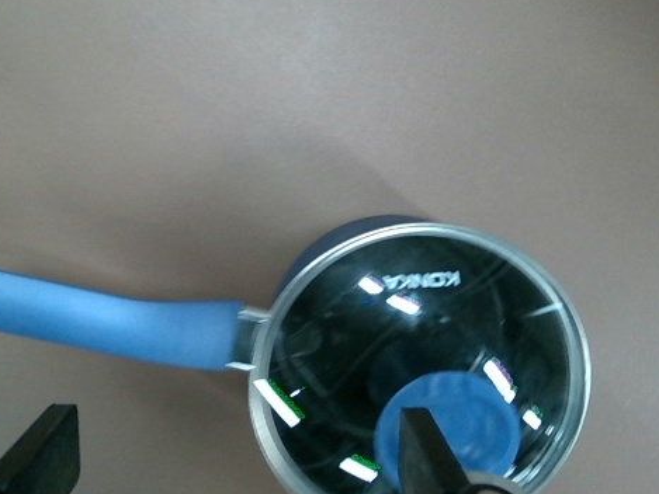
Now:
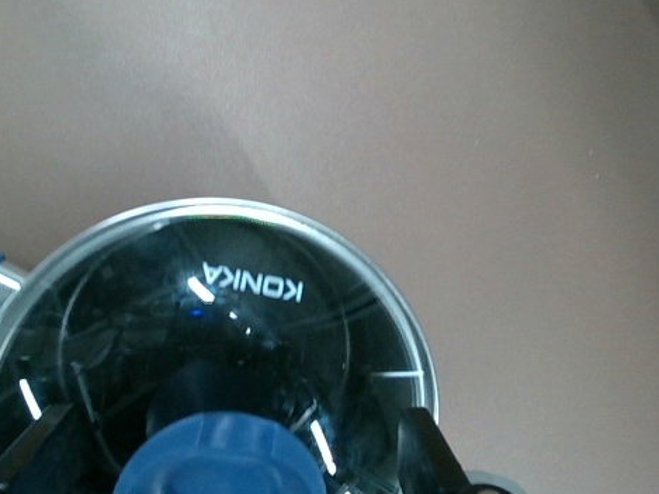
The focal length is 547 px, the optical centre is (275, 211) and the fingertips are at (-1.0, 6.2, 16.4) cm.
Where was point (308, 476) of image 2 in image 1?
[497, 403]
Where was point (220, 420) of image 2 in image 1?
[431, 379]
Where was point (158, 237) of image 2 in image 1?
[343, 266]
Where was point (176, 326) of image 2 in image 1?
[371, 322]
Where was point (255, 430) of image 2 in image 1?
[455, 380]
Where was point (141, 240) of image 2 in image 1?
[331, 266]
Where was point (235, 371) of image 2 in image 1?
[425, 343]
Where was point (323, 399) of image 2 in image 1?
[494, 348]
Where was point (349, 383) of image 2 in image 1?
[506, 330]
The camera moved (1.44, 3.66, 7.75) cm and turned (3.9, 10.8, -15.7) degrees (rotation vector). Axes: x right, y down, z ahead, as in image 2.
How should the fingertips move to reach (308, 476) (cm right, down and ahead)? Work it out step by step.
Same point in image 1: (497, 403)
Lens distortion: small, but there's too little parallax to triangulate reliably
Estimated depth ≈ 15.6 cm
Right of the camera = (x - centre x) * depth / focal length = (308 - 275) * 15.6 / 547 = 0.9 cm
Down from the camera = (y - centre y) * depth / focal length = (476 - 211) * 15.6 / 547 = 7.6 cm
Offset = (right, down, depth) - fingertips = (0.9, 7.6, 15.6) - (-1.0, 6.2, 16.4) = (1.9, 1.4, -0.8) cm
Between the fingers? maybe
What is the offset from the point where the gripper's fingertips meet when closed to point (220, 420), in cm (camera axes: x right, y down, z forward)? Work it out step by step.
Same point in image 1: (431, 379)
Lens distortion: small
Corrected for the turn = (431, 379) rotated by (-3.9, -10.8, 15.7) degrees = (272, 437)
Shift in x = 272 - 220 = 52 px
Pixels from centre = 272 - 275 = -3 px
Depth = (focal length * move right - pixels from centre * move ahead) / shift = (547 * 1.44 - (-3) * 7.75) / 52 = (787.68 - (-23.25)) / 52 = 810.93 / 52 = 15.6 cm
Right of the camera = (x - centre x) * depth / focal length = (220 - 275) * 15.6 / 547 = -1.6 cm
Down from the camera = (y - centre y) * depth / focal length = (420 - 211) * 15.6 / 547 = 6.0 cm
Offset = (right, down, depth) - fingertips = (-1.6, 6.0, 15.6) - (-1.0, 6.2, 16.4) = (-0.6, -0.2, -0.8) cm
Between the fingers? yes
